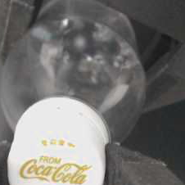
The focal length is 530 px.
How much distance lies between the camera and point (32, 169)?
0.507ft

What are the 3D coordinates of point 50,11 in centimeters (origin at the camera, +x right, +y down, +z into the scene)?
(-2.0, -3.8, 25.3)

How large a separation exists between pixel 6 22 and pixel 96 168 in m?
0.117

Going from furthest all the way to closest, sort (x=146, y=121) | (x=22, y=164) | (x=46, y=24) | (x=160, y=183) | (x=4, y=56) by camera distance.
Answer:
(x=146, y=121), (x=4, y=56), (x=46, y=24), (x=22, y=164), (x=160, y=183)

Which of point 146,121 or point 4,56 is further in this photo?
point 146,121

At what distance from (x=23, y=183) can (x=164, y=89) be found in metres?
0.118

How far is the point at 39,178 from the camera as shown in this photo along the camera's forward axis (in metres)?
0.156

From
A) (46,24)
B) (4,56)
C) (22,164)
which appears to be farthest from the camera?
(4,56)

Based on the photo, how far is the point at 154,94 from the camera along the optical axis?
26.2 centimetres

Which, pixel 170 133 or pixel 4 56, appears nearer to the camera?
pixel 4 56

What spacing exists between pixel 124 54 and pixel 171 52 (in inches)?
1.25

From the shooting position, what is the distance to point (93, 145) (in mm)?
154

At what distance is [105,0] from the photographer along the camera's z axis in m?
0.148

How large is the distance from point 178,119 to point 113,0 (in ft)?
0.724

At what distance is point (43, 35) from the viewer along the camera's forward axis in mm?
222

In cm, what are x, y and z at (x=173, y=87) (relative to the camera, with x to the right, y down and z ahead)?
(3.8, -0.2, 25.4)

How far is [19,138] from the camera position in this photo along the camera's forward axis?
0.156 meters

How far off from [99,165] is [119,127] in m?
0.075

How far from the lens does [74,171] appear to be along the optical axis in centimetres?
15.5

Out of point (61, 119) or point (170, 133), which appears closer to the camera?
point (61, 119)

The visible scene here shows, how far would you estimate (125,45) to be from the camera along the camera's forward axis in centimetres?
22.8

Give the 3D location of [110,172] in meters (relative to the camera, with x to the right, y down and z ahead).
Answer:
(0.005, 0.022, 0.149)
